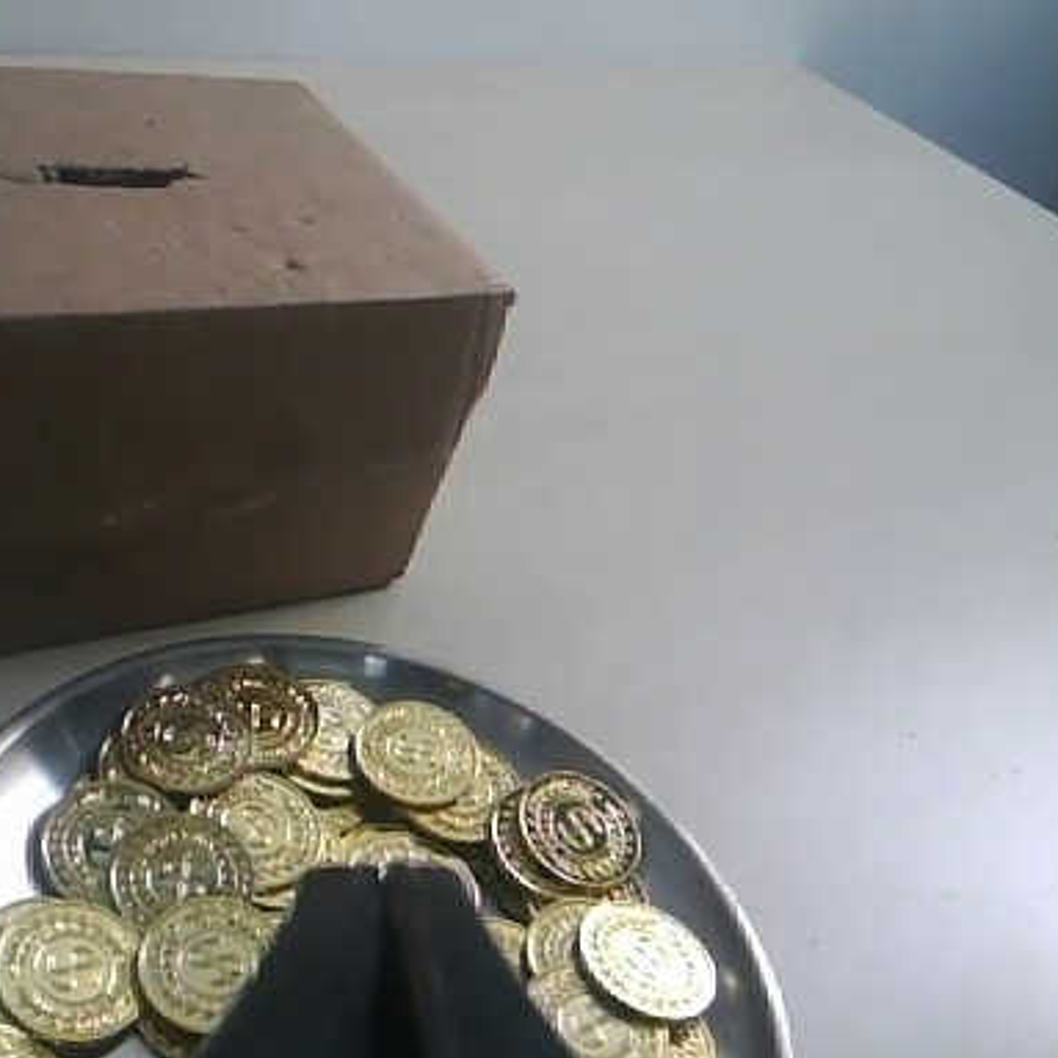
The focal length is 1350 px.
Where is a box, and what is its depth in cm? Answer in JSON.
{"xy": [34, 357], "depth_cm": 30.1}
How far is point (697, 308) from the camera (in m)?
0.651
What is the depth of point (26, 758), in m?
0.320
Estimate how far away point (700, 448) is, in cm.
54.7
